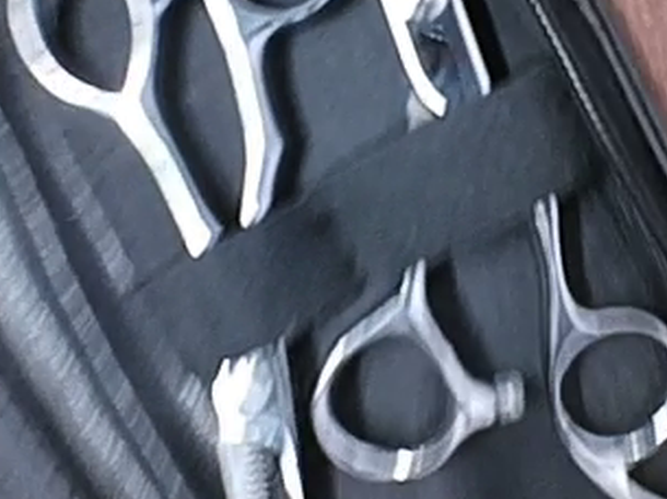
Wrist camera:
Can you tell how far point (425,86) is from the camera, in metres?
0.106 metres
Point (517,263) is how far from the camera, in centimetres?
11.0 centimetres
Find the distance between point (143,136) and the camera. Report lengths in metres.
0.116 metres
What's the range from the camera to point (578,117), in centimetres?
10.3 centimetres
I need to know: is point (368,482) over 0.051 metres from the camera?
Yes
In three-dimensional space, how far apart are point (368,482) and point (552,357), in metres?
0.039 metres
